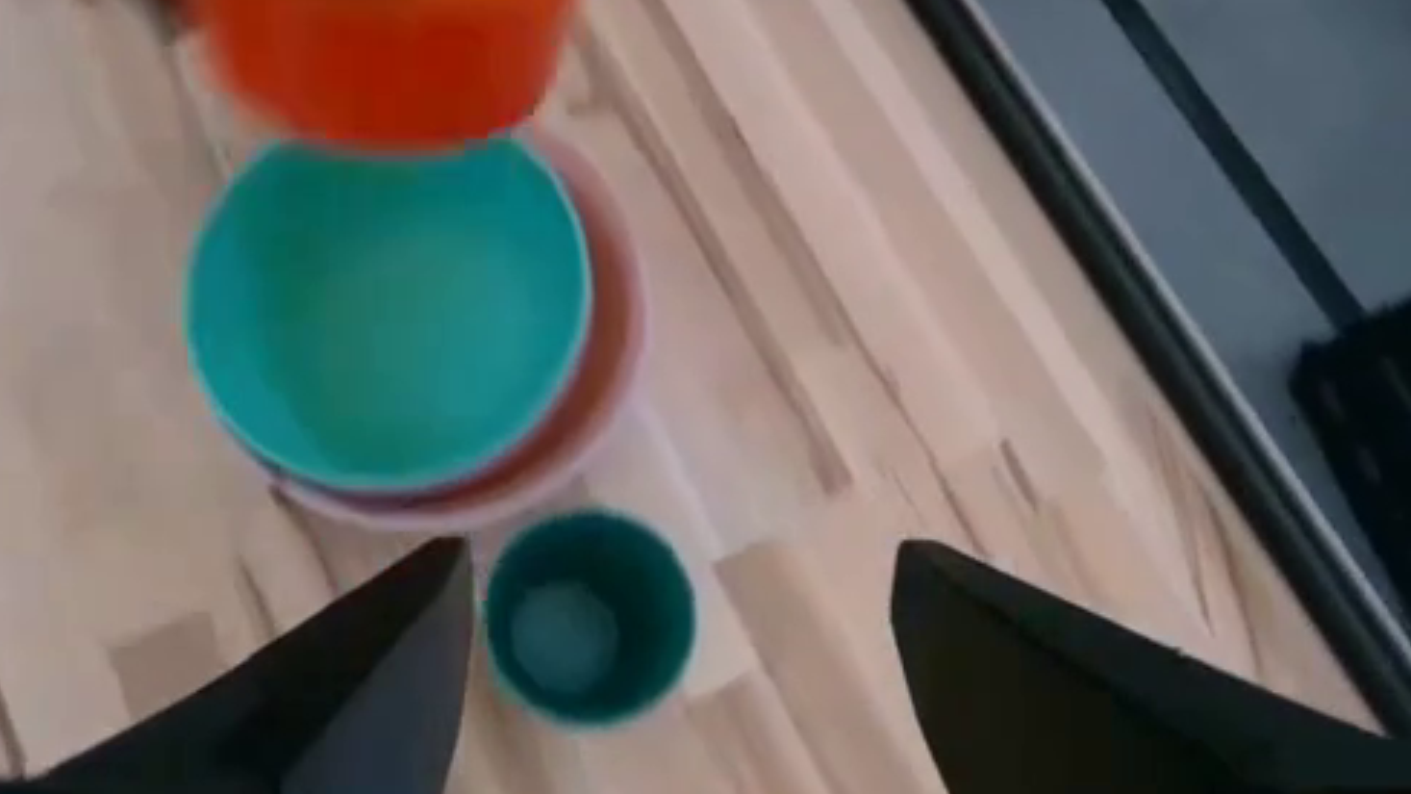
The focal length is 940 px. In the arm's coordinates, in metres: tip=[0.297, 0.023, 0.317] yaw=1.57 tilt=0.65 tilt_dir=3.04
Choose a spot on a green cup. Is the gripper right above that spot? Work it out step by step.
Green cup: at (587, 619)
Where the gripper would land: (571, 673)
Offset right in the image ~ 0.006 m
Offset up in the image ~ 0.023 m
Image right, in the arm's axes = (cos(yaw), sin(yaw)) = (cos(1.57), sin(1.57)) = (0.001, 1.000)
Image up, in the arm's axes = (-sin(yaw), cos(yaw)) = (-1.000, 0.001)
Move = offset right * image right + offset up * image up = 0.006 * (0.001, 1.000) + 0.023 * (-1.000, 0.001) = (-0.023, 0.006) m
Target = tip + move = (0.297, 0.023) + (-0.023, 0.006) = (0.274, 0.029) m
Distance to move = sqrt((-0.023)**2 + 0.006**2) = 0.024 m
Lined up (within 0.02 m)? 0.024 >= 0.02, so no
